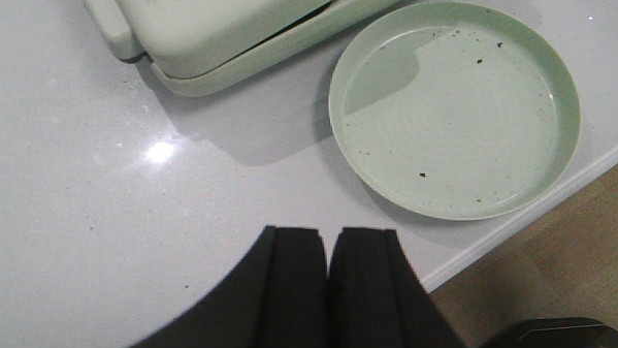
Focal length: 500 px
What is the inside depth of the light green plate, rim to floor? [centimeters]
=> 1.4 centimeters.
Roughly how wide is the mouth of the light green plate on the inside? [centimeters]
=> 17.6 centimeters.
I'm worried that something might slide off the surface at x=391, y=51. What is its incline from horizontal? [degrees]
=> 3°.
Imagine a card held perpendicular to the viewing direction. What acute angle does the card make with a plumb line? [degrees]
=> 69°.
